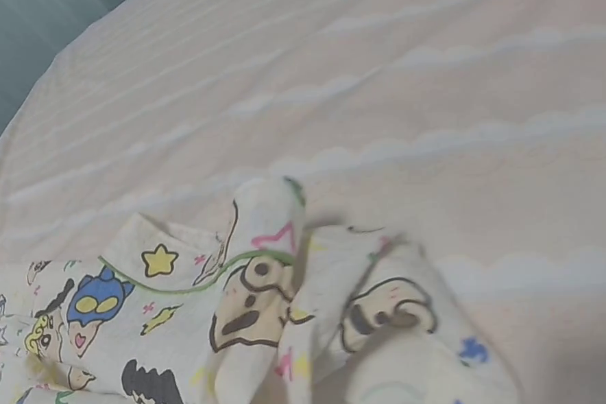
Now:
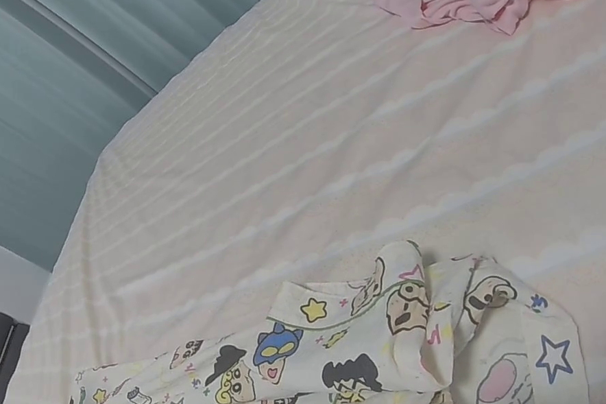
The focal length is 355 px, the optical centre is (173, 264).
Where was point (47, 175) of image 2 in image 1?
[5, 66]
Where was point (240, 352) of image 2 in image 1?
[65, 295]
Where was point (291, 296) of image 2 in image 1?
[136, 235]
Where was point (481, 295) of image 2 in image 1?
[372, 309]
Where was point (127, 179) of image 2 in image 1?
[68, 79]
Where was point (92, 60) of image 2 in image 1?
out of view
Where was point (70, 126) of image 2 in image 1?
[36, 17]
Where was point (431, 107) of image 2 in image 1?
[397, 31]
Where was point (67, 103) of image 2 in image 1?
out of view
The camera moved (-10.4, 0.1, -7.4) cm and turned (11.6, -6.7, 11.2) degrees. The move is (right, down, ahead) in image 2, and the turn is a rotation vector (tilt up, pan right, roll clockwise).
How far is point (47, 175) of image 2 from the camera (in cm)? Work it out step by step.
Same point in image 1: (5, 66)
Lens distortion: too large to triangulate
Estimated depth ≈ 190.1 cm
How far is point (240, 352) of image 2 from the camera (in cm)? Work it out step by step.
Same point in image 1: (65, 295)
Lens distortion: small
With the camera's turn undone = (65, 295) rotated by (-11.6, 6.7, -11.2) degrees = (120, 385)
Parallax in x = 120 - 240 = -120 px
Pixels from centre = 120 - 173 = -53 px
Depth = (focal length × move right - pixels from centre × move ahead) / parallax = (355 × (-10.4) - (-53) × (-7.4)) / (-120) = (-3692 - 392.2) / (-120) = -4084.2 / (-120) = 34.0 cm
